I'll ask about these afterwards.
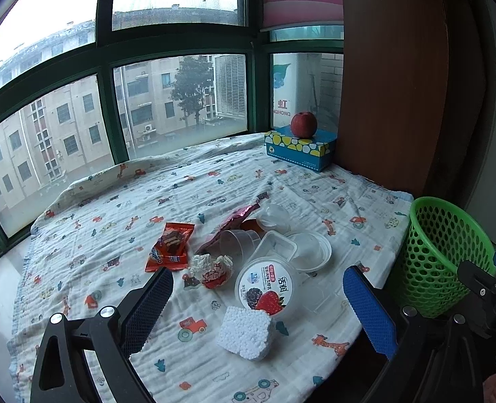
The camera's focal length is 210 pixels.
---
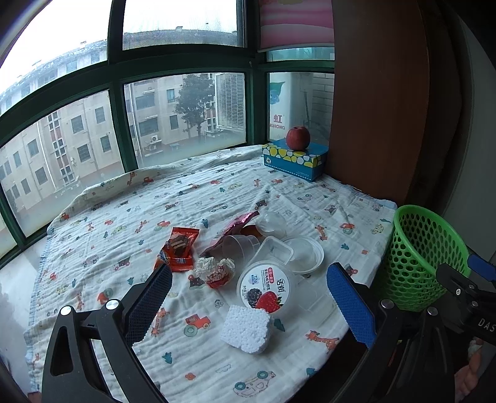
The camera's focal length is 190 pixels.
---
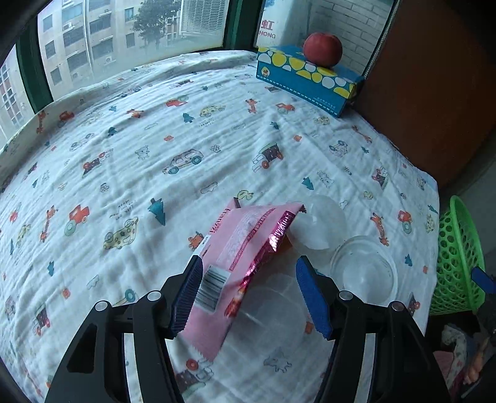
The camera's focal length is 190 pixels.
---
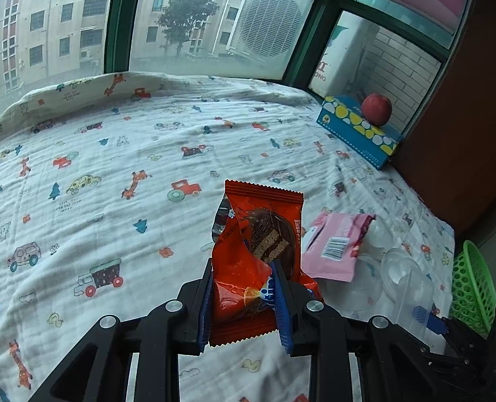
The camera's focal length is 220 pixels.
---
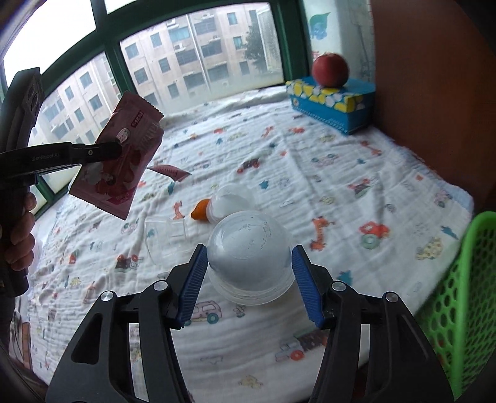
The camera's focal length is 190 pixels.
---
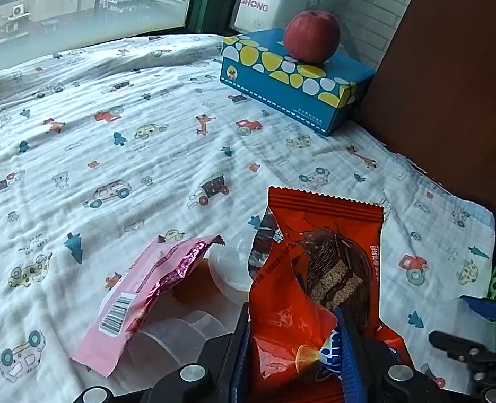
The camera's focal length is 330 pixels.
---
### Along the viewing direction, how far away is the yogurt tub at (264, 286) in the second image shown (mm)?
262mm

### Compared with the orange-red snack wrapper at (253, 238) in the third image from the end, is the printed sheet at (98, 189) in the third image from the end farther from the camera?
Yes

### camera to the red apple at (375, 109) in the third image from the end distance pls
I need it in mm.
443mm

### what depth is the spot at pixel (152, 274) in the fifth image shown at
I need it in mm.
221mm

